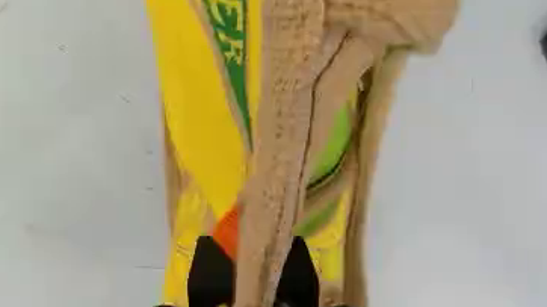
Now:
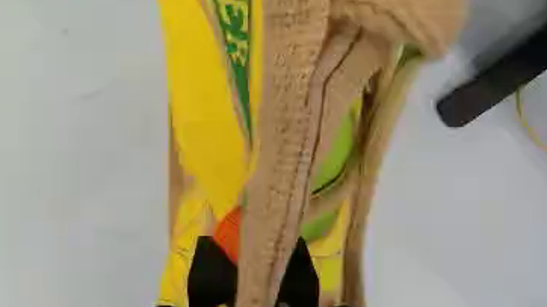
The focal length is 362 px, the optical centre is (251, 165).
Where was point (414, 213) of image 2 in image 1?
[489, 204]
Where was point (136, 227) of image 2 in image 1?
[78, 224]
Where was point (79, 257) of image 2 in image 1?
out of view
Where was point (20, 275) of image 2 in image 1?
out of view
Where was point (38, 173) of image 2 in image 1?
out of view
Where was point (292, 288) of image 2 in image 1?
on the gripper
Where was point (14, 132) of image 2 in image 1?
out of view
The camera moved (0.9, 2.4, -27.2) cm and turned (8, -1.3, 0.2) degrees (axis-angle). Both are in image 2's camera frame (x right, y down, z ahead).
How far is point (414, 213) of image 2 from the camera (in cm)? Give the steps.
Same point in image 1: (489, 204)
Lens distortion: small
Without the rotation = (489, 204) rotated by (-8, 1.3, -0.2) degrees = (507, 256)
Shift in x = 507 − 414 = 93 px
Pixels from centre = 507 − 251 = 256 px
Depth = (focal length × move right − pixels from centre × move ahead) ÷ shift = (362 × 0.9 − 256 × (-27.2)) ÷ 93 = (325.8 − (-6963.2)) ÷ 93 = 7289 ÷ 93 = 78.4 cm
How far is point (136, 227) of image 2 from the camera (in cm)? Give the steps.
Same point in image 1: (78, 224)
Lens distortion: small
Without the rotation = (78, 224) rotated by (-8, 1.3, -0.2) degrees = (83, 277)
Shift in x = 83 − 136 = -53 px
Pixels from centre = 83 − 251 = -168 px
Depth = (focal length × move right − pixels from centre × move ahead) ÷ shift = (362 × 0.9 − (-168) × (-27.2)) ÷ (-53) = (325.8 − 4569.6) ÷ (-53) = -4243.8 ÷ (-53) = 80.1 cm
